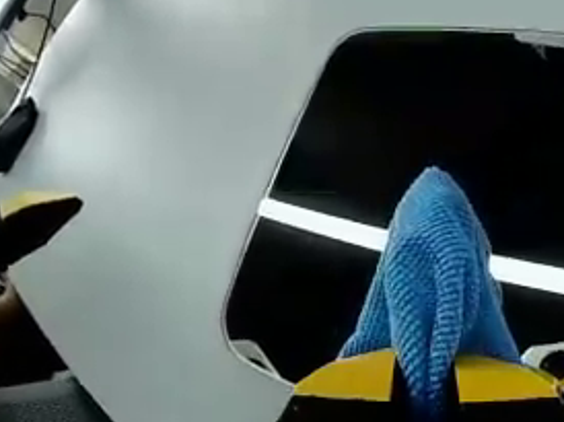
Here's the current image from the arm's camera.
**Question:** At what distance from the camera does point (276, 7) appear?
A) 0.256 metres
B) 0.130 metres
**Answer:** A)

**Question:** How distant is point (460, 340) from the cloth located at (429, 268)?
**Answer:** 0.019 metres

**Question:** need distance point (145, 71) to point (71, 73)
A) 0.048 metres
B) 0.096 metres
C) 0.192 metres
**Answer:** C)

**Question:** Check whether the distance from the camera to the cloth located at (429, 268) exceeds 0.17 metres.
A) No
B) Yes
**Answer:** A)

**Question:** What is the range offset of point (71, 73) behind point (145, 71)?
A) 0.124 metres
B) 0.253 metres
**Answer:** A)

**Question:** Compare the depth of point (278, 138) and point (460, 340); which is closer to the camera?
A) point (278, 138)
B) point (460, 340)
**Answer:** B)

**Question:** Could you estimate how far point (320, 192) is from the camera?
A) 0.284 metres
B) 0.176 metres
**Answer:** B)

